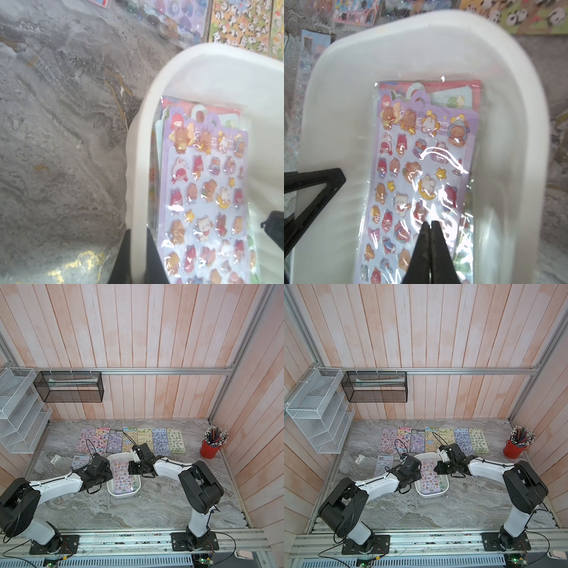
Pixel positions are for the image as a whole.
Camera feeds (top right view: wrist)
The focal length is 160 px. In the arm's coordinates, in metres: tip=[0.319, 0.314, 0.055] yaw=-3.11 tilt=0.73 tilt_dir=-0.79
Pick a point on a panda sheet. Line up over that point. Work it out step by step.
Panda sheet: pixel (558, 15)
Going straight down, the gripper lands at: (452, 213)
Error right in the picture ≈ 0.067 m
Error up in the picture ≈ 0.124 m
Picture right, in the arm's axes = (cos(yaw), sin(yaw)) = (cos(-3.11), sin(-3.11)) = (-1.000, -0.032)
Picture up, in the arm's axes = (-sin(yaw), cos(yaw)) = (0.032, -1.000)
Move = error right × picture right + error up × picture up = 0.067 × (-1.000, -0.032) + 0.124 × (0.032, -1.000) = (-0.063, -0.126) m
New position = tip + move = (0.319, 0.314) + (-0.063, -0.126) = (0.256, 0.188) m
Distance to move = √((-0.063)² + (-0.126)²) = 0.141 m
Lined up to begin with (within 0.02 m)? 0.141 ≥ 0.02, so no
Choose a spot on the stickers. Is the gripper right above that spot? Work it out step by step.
Stickers: pixel (459, 98)
Going straight down, the gripper lands at: (452, 213)
Error right in the picture ≈ 0.008 m
Error up in the picture ≈ 0.080 m
Picture right, in the arm's axes = (cos(yaw), sin(yaw)) = (cos(-3.11), sin(-3.11)) = (-1.000, -0.032)
Picture up, in the arm's axes = (-sin(yaw), cos(yaw)) = (0.032, -1.000)
Move = error right × picture right + error up × picture up = 0.008 × (-1.000, -0.032) + 0.080 × (0.032, -1.000) = (-0.005, -0.080) m
New position = tip + move = (0.319, 0.314) + (-0.005, -0.080) = (0.314, 0.234) m
Distance to move = √((-0.005)² + (-0.080)²) = 0.080 m
Lined up (within 0.02 m)? 0.080 ≥ 0.02, so no
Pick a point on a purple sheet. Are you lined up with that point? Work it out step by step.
Purple sheet: pixel (410, 159)
Going straight down, the gripper lands at: (452, 213)
Error right in the picture ≈ -0.036 m
Error up in the picture ≈ 0.036 m
Picture right, in the arm's axes = (cos(yaw), sin(yaw)) = (cos(-3.11), sin(-3.11)) = (-1.000, -0.032)
Picture up, in the arm's axes = (-sin(yaw), cos(yaw)) = (0.032, -1.000)
Move = error right × picture right + error up × picture up = -0.036 × (-1.000, -0.032) + 0.036 × (0.032, -1.000) = (0.037, -0.035) m
New position = tip + move = (0.319, 0.314) + (0.037, -0.035) = (0.356, 0.279) m
Distance to move = √(0.037² + (-0.035)²) = 0.051 m
Lined up (within 0.02 m)? 0.051 ≥ 0.02, so no
